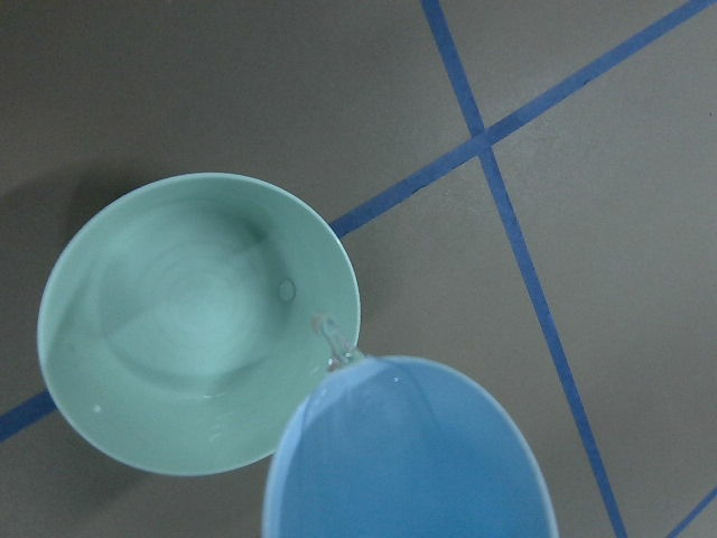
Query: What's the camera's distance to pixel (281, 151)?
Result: 9.5 inches
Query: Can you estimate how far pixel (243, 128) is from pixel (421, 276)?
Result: 4.8 inches
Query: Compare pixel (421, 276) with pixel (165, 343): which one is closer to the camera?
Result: pixel (165, 343)
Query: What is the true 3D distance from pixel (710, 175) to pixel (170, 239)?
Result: 14.4 inches
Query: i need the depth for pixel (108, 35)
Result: 8.1 inches
